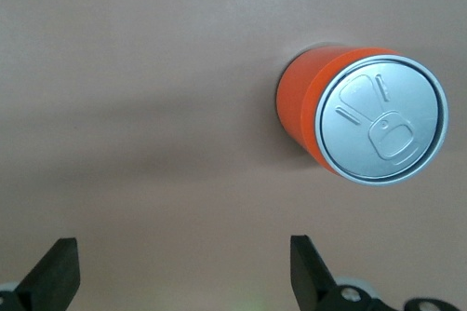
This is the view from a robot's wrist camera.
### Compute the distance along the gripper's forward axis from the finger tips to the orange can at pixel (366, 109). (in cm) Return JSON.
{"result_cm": 27.7}

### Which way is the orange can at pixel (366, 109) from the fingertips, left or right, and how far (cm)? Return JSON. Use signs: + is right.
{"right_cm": 20.6}

